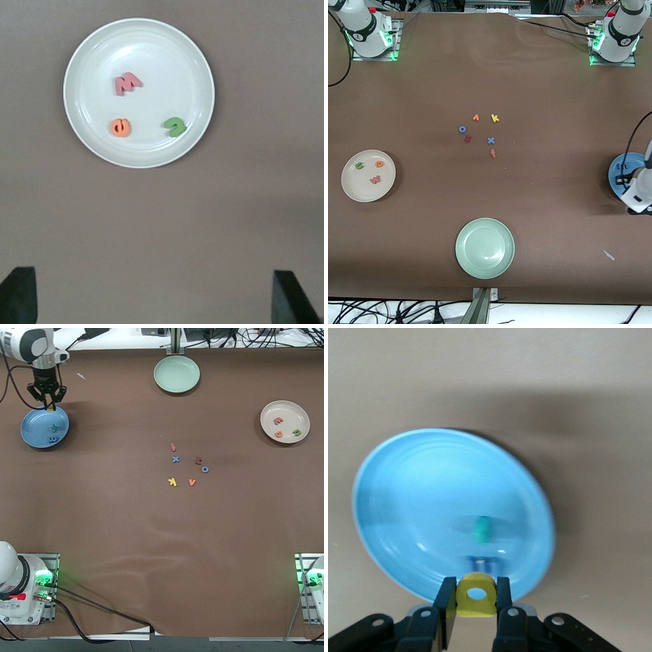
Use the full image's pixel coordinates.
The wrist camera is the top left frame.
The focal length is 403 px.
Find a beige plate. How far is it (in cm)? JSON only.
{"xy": [83, 105], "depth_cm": 54.7}
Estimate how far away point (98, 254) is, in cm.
60.0
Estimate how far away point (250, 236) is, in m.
0.596
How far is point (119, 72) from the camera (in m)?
0.542
